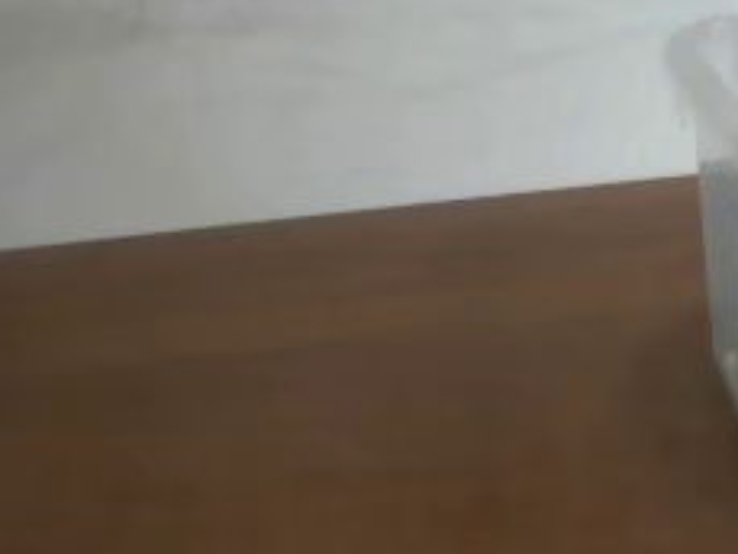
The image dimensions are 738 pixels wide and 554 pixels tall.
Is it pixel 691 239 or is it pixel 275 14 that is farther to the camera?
pixel 275 14

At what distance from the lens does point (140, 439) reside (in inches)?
17.78

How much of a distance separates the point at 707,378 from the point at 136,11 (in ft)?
1.215

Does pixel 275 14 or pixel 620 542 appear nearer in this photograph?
pixel 620 542

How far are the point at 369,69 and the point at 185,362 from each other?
0.674 feet

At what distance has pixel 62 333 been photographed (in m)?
0.554

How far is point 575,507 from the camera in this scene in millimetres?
367

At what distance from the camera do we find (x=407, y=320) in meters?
0.509

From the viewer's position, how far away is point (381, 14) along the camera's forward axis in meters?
0.591

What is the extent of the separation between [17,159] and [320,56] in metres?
0.190

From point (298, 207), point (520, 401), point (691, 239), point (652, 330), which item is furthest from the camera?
point (298, 207)

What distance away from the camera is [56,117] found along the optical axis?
0.627 meters

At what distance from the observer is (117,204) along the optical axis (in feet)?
2.121

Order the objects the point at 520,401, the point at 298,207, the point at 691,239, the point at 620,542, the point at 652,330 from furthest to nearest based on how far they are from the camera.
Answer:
the point at 298,207, the point at 691,239, the point at 652,330, the point at 520,401, the point at 620,542

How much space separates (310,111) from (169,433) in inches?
9.27

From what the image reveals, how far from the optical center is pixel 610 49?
589 mm

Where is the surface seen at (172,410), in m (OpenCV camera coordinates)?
(-0.085, 0.059, 0.469)

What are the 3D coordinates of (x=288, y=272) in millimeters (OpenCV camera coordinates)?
(-42, -2, 578)

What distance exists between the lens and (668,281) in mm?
506

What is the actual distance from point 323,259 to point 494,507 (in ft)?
0.796

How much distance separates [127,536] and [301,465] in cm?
7.0

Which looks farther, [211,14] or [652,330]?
[211,14]

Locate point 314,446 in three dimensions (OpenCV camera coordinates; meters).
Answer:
(-0.021, 0.069, 0.429)
